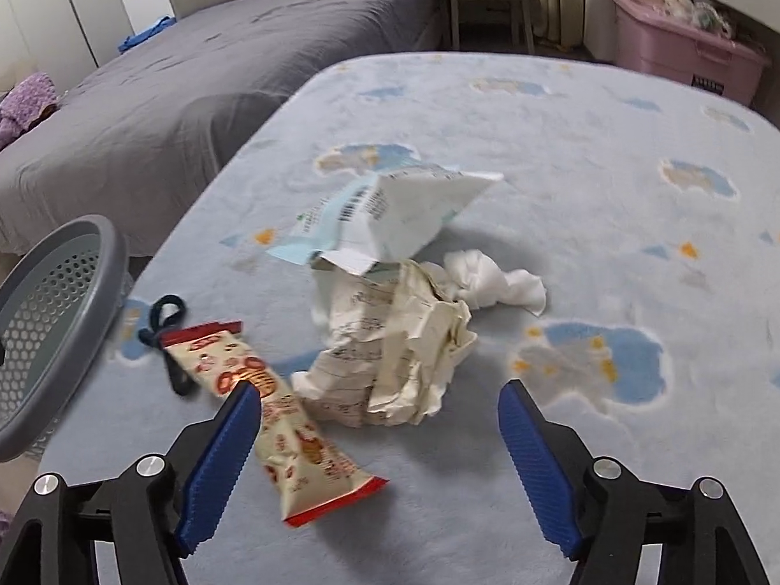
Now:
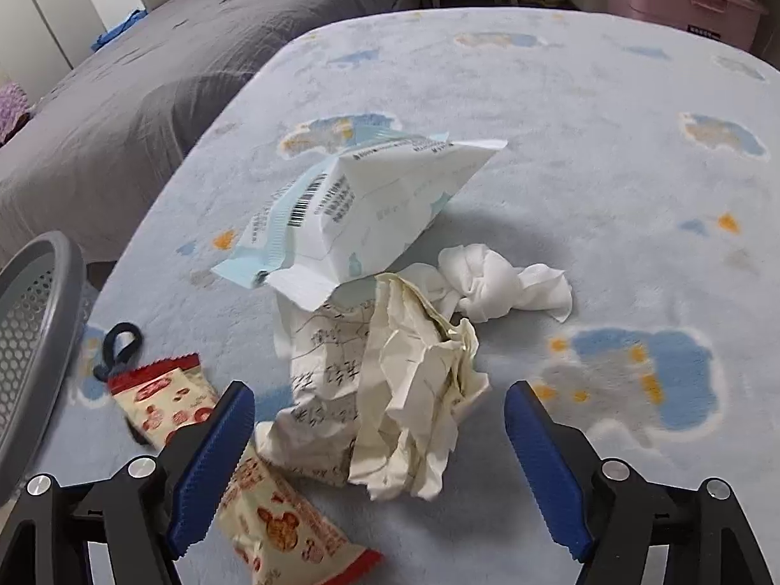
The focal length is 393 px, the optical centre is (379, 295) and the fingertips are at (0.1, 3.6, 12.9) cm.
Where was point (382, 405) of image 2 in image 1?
[398, 347]
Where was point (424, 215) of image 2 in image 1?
[435, 225]
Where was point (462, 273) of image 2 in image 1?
[462, 269]
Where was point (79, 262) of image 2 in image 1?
[122, 244]
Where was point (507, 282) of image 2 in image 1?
[496, 279]
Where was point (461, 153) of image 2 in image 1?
[468, 181]
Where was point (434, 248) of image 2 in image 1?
[441, 253]
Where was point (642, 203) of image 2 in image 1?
[613, 231]
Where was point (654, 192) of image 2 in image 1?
[626, 222]
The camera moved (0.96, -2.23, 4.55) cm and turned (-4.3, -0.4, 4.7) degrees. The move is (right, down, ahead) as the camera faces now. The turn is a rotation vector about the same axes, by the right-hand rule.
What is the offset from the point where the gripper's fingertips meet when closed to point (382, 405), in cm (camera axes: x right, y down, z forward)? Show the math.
Same point in image 1: (398, 347)
Lens distortion: small
With the camera's turn undone = (398, 347) rotated by (4.3, 0.4, -4.7) degrees = (404, 315)
Parallax in y = 315 - 405 = -90 px
Pixels from centre = 315 - 295 = 20 px
Depth = (focal length * move down - pixels from centre * move ahead) / parallax = (393 * (-2.23) - 20 * 4.55) / (-90) = (-876.39 - 91) / (-90) = -967.39 / (-90) = 10.7 cm
Right of the camera = (x - centre x) * depth / focal length = (382 - 379) * 10.7 / 393 = 0.1 cm
Down from the camera = (y - centre y) * depth / focal length = (405 - 295) * 10.7 / 393 = 3.0 cm
From the fingertips = (right, down, depth) - fingertips = (0.1, 3.0, 10.7) - (0.1, 3.6, 12.9) = (0.0, -0.6, -2.2) cm
Would closing now pinch that exact spot? maybe
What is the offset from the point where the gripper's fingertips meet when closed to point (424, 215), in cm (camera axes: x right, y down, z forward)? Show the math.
Same point in image 1: (435, 225)
Lens distortion: small
With the camera's turn undone = (435, 225) rotated by (4.3, 0.4, -4.7) degrees = (432, 189)
Parallax in y = 189 - 215 = -26 px
Pixels from centre = 189 - 295 = -106 px
Depth = (focal length * move down - pixels from centre * move ahead) / parallax = (393 * (-2.23) - (-106) * 4.55) / (-26) = (-876.39 - (-482.3)) / (-26) = -394.09 / (-26) = 15.2 cm
Right of the camera = (x - centre x) * depth / focal length = (424 - 379) * 15.2 / 393 = 1.7 cm
Down from the camera = (y - centre y) * depth / focal length = (215 - 295) * 15.2 / 393 = -3.1 cm
From the fingertips = (right, down, depth) - fingertips = (1.7, -3.1, 15.2) - (0.1, 3.6, 12.9) = (1.6, -6.7, 2.3) cm
Would closing now pinch that exact spot? no
